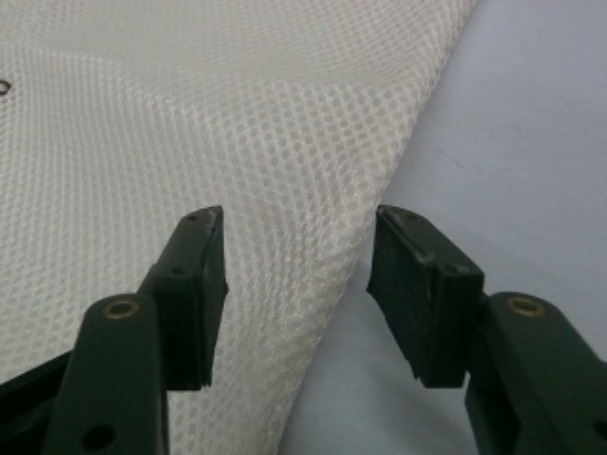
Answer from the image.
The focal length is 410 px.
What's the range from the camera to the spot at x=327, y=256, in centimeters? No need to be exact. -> 10cm.
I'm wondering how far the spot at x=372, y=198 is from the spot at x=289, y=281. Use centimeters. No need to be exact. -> 3cm.
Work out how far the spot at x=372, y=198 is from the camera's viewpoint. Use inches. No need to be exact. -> 4in.
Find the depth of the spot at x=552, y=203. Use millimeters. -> 131mm.
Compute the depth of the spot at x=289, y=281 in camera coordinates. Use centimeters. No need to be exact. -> 11cm.
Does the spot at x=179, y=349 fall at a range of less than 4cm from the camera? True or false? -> False.
